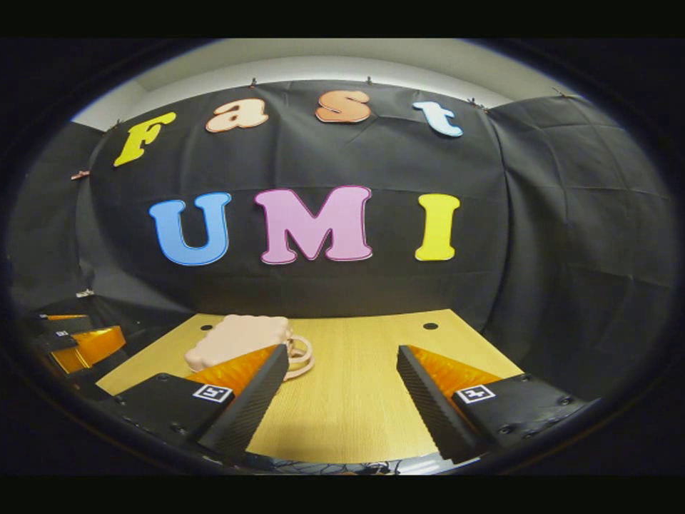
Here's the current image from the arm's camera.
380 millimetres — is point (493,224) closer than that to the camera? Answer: no
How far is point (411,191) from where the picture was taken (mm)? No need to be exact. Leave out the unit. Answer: 759
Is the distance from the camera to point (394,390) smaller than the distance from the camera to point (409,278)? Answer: yes
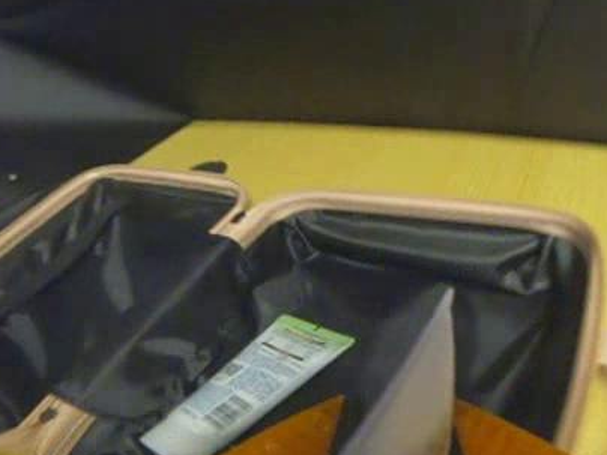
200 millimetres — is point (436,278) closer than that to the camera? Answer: no
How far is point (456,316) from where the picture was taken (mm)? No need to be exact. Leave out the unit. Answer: 276
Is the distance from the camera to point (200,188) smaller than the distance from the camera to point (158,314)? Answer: no
